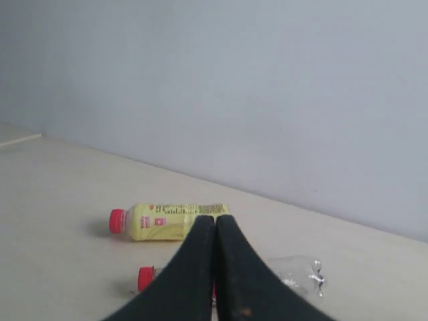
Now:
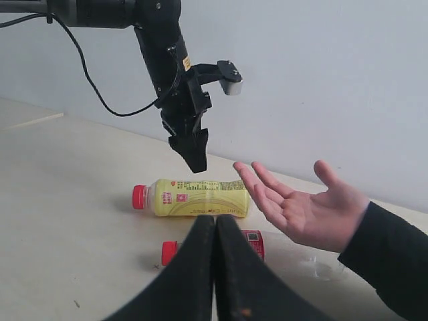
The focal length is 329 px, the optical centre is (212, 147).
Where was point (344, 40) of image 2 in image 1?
[317, 70]
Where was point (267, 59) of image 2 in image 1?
[245, 86]
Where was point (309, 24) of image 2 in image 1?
[285, 54]
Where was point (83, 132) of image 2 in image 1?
[61, 153]
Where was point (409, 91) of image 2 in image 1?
[378, 119]
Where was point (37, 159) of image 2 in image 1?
[12, 182]
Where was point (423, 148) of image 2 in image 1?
[393, 173]
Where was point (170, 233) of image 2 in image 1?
[148, 258]
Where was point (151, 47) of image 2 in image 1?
moved
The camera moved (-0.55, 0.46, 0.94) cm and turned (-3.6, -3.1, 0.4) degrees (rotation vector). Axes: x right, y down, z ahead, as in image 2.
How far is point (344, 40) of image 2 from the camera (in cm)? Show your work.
Same point in image 1: (317, 70)
Lens distortion: small
With the camera's turn undone = (317, 70) rotated by (3.6, 3.1, -0.4) degrees = (338, 45)
Parallax in x = 338 − 344 = -6 px, too small to triangulate
Estimated depth ≈ 59.1 cm
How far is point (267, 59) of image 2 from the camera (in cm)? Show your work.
Same point in image 1: (245, 86)
Lens distortion: small
With the camera's turn undone = (245, 86) rotated by (3.6, 3.1, -0.4) degrees = (263, 64)
Parallax in y = 64 − 59 = 5 px, too small to triangulate
Estimated depth ≈ 66.9 cm
